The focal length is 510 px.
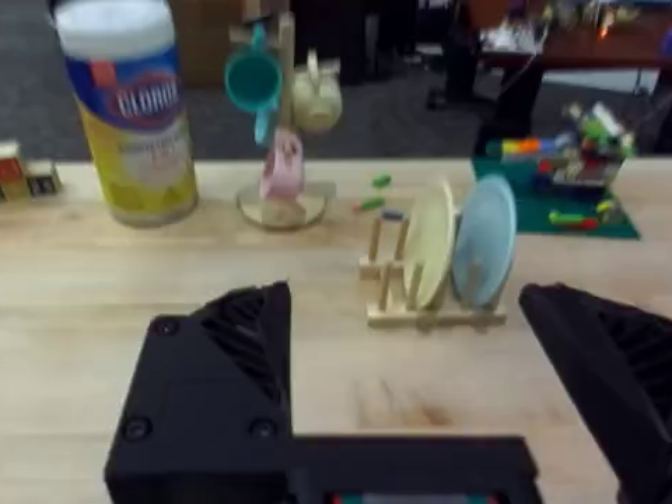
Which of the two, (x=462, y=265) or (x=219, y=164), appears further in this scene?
(x=219, y=164)

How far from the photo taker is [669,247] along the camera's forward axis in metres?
0.590

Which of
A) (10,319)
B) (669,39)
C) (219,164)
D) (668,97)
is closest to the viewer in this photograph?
(10,319)

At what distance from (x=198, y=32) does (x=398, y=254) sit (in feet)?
9.192

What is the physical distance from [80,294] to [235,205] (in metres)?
0.210

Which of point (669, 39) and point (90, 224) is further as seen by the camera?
point (669, 39)

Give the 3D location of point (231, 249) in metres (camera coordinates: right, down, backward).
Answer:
(-0.115, -0.002, -0.550)

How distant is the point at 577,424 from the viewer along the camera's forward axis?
16.08 inches

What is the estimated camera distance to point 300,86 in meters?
0.524

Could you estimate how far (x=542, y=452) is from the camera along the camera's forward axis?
15.31 inches

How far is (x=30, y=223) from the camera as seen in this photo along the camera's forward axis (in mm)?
569

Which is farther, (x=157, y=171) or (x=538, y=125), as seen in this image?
(x=538, y=125)

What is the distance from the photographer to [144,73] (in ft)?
1.554

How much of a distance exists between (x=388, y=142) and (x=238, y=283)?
88.31 inches

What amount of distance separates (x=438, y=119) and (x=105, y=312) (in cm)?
263.6

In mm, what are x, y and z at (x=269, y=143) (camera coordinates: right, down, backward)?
(-77, -125, -583)

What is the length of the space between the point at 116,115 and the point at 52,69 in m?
3.470

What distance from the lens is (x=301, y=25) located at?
2.981 metres

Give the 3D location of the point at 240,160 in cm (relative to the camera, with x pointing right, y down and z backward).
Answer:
(-46.8, -44.6, -245.3)

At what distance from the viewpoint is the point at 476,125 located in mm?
2813

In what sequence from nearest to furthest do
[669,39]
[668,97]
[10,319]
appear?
1. [10,319]
2. [669,39]
3. [668,97]

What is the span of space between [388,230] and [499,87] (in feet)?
9.486

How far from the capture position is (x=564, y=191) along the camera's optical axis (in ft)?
2.107
